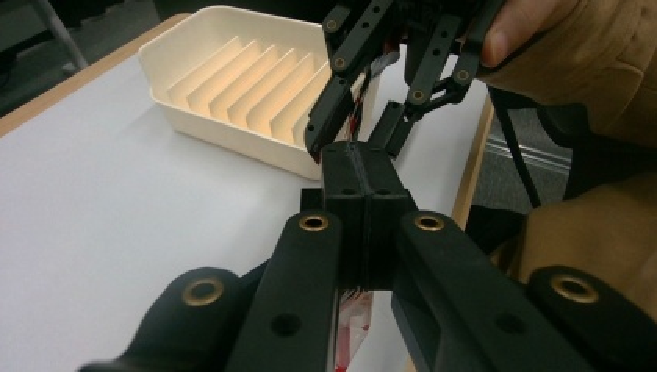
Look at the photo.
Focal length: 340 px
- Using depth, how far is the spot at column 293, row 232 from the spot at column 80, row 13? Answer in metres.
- 2.602 metres
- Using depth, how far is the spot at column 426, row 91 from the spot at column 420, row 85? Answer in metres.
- 0.004 metres
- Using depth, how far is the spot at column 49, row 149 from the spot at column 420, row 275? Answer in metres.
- 0.471 metres
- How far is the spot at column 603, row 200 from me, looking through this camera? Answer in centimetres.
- 31.2 centimetres
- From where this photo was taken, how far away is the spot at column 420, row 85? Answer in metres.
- 0.160 metres
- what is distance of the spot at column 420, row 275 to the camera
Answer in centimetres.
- 6.8 centimetres
